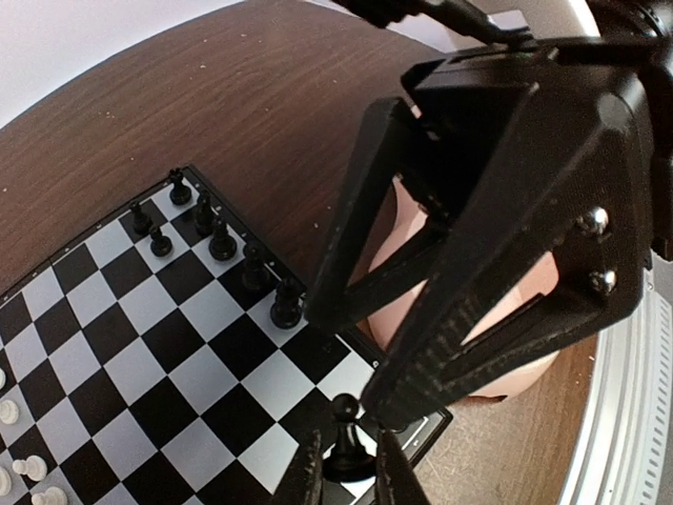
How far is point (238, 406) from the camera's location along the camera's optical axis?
0.606 ft

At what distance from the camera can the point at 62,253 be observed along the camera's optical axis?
0.208 metres

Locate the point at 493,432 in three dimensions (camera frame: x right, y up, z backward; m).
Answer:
(0.103, -0.119, -0.215)

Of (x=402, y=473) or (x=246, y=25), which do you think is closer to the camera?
(x=402, y=473)

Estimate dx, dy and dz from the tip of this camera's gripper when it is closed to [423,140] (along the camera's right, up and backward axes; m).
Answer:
(0.024, 0.094, -0.019)

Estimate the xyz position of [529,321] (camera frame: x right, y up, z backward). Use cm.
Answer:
(4.7, -1.5, -8.2)

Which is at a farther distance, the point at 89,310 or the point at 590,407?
the point at 590,407

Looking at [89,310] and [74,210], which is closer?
[89,310]

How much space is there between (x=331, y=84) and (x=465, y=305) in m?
0.405

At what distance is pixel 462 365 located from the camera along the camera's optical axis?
7.8 cm

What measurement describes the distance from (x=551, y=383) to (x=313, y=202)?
0.247m

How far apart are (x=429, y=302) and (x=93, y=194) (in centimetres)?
31.6

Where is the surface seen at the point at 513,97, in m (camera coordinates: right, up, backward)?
(0.038, 0.038, -0.068)

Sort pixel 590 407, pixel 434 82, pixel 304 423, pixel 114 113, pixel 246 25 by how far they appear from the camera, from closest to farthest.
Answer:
pixel 434 82 → pixel 304 423 → pixel 590 407 → pixel 114 113 → pixel 246 25

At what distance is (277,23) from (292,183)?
378 mm

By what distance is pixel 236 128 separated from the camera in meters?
0.326

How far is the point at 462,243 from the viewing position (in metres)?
0.066

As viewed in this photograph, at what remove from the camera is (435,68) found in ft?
0.337

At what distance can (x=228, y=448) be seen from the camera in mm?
171

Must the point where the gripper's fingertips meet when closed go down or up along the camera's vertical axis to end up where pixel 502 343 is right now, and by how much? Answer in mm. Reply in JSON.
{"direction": "up", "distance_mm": 33}

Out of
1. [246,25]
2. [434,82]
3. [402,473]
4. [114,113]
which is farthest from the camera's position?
[246,25]

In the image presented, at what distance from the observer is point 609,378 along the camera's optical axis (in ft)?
0.826

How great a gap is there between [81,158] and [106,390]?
9.56 inches

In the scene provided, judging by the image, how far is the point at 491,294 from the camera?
0.063m

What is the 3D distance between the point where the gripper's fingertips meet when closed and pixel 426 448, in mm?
124

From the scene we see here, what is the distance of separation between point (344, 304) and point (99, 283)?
0.622 feet

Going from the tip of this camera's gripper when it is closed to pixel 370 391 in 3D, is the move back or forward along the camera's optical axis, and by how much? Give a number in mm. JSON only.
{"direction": "back", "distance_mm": 18}
